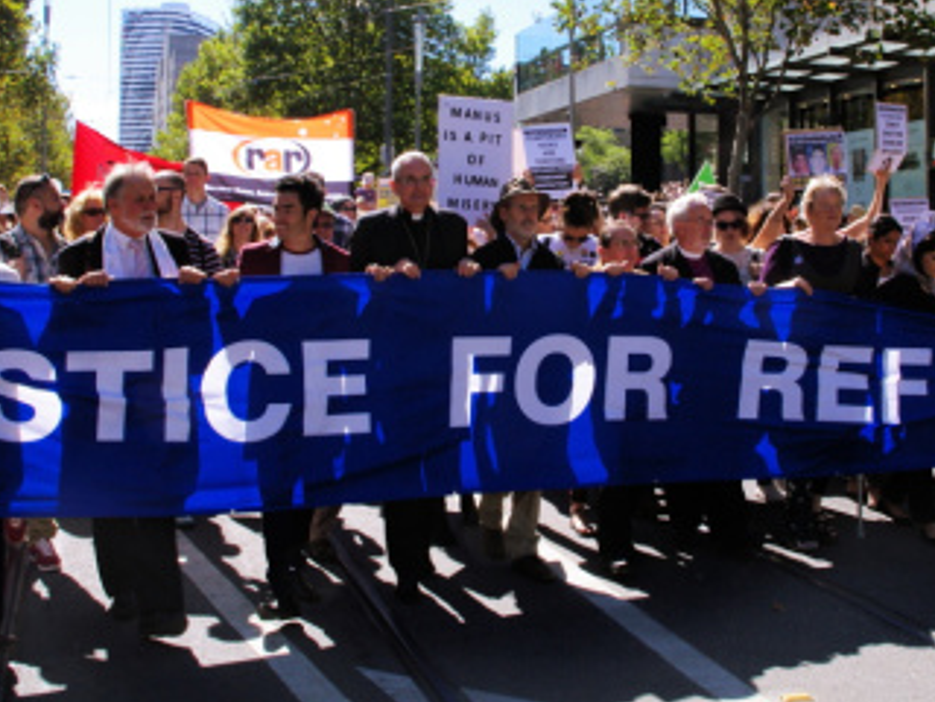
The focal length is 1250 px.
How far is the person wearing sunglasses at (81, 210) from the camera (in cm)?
686.7
